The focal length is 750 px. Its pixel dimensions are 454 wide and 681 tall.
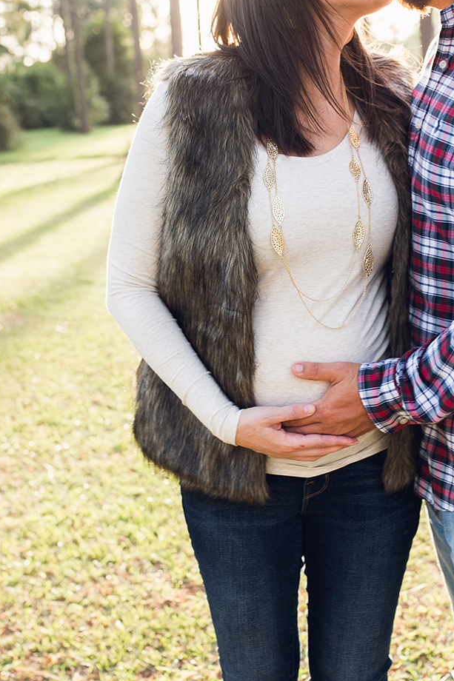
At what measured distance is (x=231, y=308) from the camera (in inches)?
64.6

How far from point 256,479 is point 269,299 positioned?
1.31 feet

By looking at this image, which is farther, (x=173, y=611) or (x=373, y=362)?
(x=173, y=611)

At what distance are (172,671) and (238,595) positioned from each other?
1200 millimetres

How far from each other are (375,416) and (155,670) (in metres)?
1.72

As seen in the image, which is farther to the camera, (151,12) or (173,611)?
(151,12)

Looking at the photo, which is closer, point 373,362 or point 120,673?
point 373,362

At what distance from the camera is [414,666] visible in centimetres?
266

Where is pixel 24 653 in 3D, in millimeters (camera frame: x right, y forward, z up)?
(-753, 2909, -1171)

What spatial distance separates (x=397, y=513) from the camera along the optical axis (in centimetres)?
174

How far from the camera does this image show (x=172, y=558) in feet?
11.1

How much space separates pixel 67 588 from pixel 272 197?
2.26m

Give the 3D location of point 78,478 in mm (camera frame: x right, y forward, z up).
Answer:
(-795, 4121, -741)

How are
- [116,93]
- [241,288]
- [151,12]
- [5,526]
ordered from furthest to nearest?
[151,12] > [116,93] > [5,526] > [241,288]

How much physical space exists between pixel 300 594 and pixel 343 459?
1638 millimetres

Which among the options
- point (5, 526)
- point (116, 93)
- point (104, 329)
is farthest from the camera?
point (116, 93)

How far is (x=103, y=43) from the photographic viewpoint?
28.7m

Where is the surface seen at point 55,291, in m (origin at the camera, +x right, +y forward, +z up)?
(-1.71, 7.63, 0.50)

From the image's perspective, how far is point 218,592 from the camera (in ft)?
5.72

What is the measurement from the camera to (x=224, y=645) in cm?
178

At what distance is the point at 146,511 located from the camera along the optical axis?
3753 mm

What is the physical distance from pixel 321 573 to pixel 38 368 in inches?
167

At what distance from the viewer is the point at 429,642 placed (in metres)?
2.76
